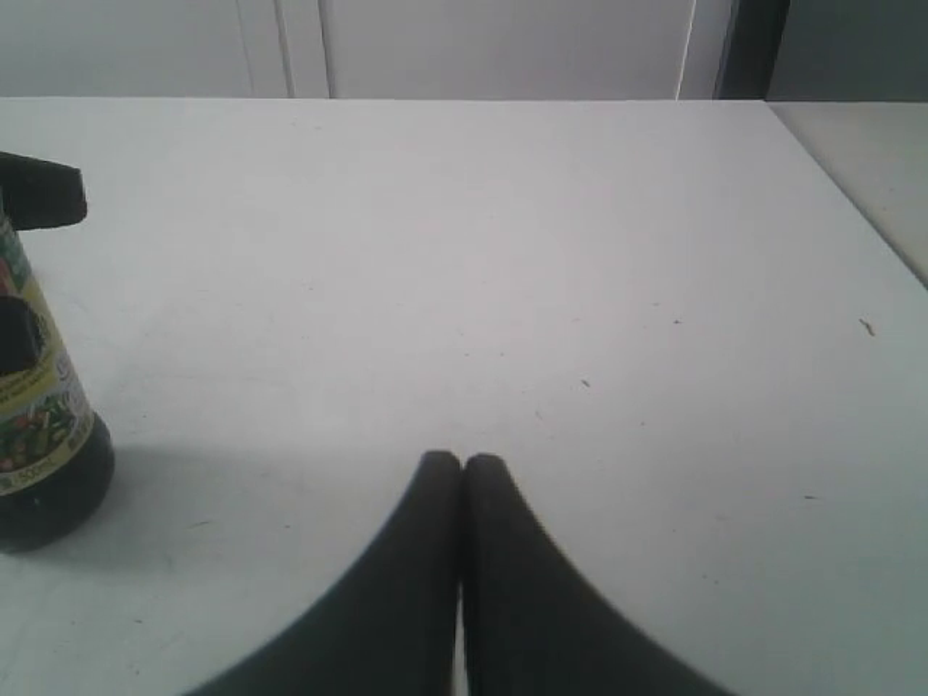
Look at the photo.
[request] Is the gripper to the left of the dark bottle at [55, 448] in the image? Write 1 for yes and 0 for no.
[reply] 0
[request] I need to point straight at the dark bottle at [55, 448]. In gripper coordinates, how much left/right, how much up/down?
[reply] 6.0 inches left and 2.8 inches down
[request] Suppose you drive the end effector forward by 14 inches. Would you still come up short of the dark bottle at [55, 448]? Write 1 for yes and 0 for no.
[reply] 0
